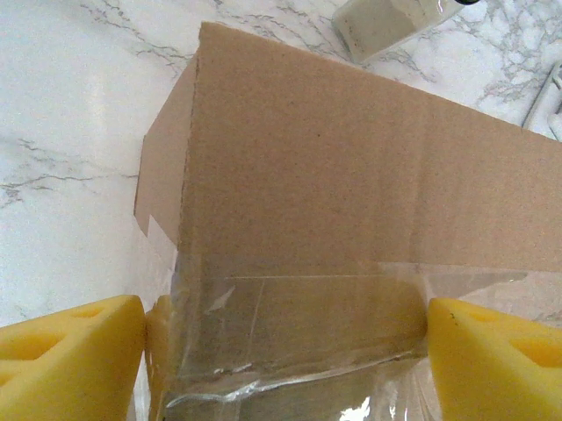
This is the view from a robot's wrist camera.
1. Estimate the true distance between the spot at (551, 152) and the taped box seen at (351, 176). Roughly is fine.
Approximately 8 cm.
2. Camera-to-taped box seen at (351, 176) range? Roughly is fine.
Approximately 7 cm.
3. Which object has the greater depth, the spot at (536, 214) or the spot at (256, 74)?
The spot at (536, 214).
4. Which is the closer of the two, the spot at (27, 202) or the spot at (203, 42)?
The spot at (203, 42).
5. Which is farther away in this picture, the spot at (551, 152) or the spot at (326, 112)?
The spot at (551, 152).
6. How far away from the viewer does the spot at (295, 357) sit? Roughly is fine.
Approximately 7 cm.
